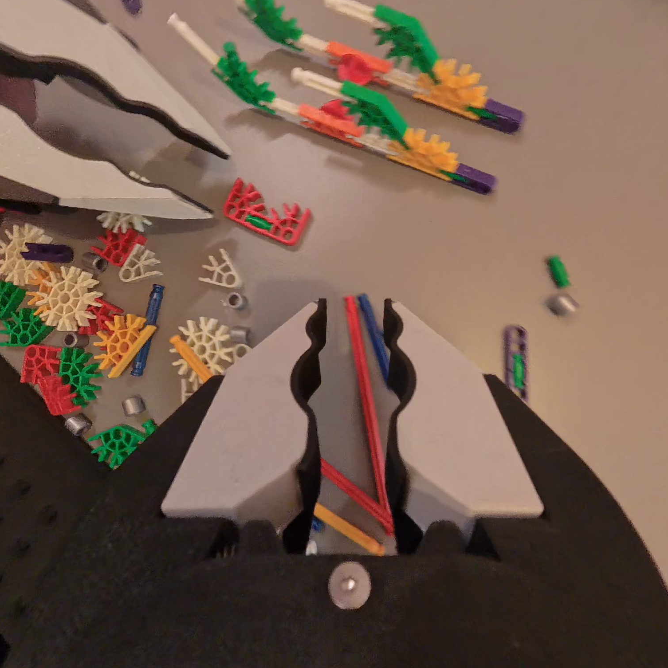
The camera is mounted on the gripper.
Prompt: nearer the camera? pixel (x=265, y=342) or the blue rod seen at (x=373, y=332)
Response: pixel (x=265, y=342)

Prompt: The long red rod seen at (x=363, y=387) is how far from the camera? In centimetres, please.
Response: 19.3

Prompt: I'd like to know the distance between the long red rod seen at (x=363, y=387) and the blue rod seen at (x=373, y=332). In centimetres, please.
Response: 3.1

